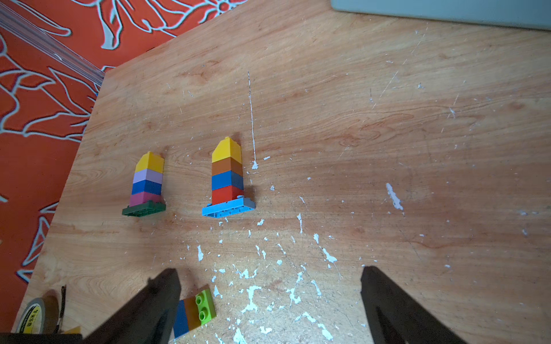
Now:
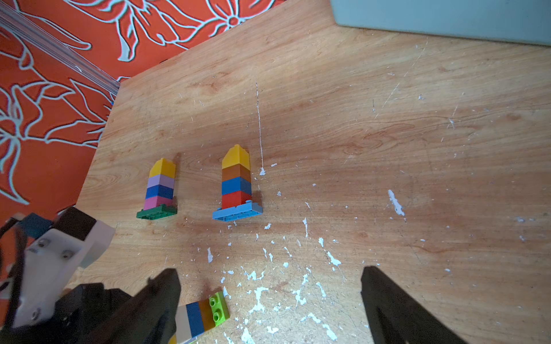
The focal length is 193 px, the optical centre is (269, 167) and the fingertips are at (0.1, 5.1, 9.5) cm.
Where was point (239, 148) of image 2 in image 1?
[230, 141]
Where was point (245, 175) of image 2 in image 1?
[237, 169]
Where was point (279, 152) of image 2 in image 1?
[273, 145]
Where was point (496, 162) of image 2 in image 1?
[498, 154]
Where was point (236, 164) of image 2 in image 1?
[226, 157]
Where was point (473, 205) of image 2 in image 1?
[475, 199]
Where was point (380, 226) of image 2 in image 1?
[377, 221]
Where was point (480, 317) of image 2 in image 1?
[480, 314]
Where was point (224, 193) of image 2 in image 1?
[215, 188]
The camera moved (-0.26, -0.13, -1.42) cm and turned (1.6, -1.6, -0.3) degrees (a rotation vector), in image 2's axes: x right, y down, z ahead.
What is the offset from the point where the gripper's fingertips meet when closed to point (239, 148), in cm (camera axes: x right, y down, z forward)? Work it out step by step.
Match in image 1: (230, 141)
Lens distortion: small
Without the rotation = (230, 141) rotated by (-1.6, 1.6, 0.3) degrees = (236, 146)
Parallax in x = 236 - 239 = -3 px, too small to triangulate
Depth ~ 29.9 cm
Right of the camera ~ -4.6 cm
Down from the camera ~ -2.7 cm
From the fingertips = (right, down, depth) - fingertips = (-4.6, -2.7, 29.9) - (0.1, 5.1, 9.5) = (-4.7, -7.8, 20.4) cm
If I closed now, would that point be between the fingertips? no
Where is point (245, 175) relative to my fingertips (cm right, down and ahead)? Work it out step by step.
Match in image 1: (237, 169)
Lens distortion: small
Without the rotation = (237, 169) rotated by (-1.6, 1.6, 0.3) degrees = (242, 174)
Parallax in x = 242 - 245 = -3 px, too small to triangulate
Depth ~ 29.4 cm
Right of the camera = (x - centre x) * depth / focal length = (245 - 269) * 29.4 / 193 = -3.7 cm
Down from the camera = (y - centre y) * depth / focal length = (175 - 167) * 29.4 / 193 = 1.2 cm
From the fingertips = (right, down, depth) - fingertips = (-3.7, 1.2, 29.4) - (0.1, 5.1, 9.5) = (-3.8, -3.9, 19.9) cm
If I closed now, would that point be between the fingertips? no
